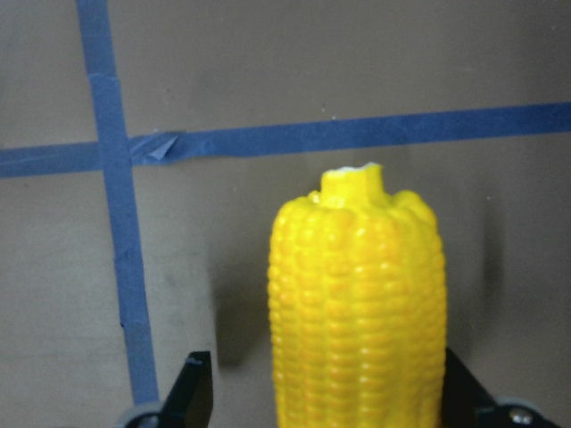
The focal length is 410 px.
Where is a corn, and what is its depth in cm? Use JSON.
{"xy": [358, 290], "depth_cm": 10.3}
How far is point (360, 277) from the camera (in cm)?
10.3
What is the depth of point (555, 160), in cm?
14.3
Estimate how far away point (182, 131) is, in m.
0.143
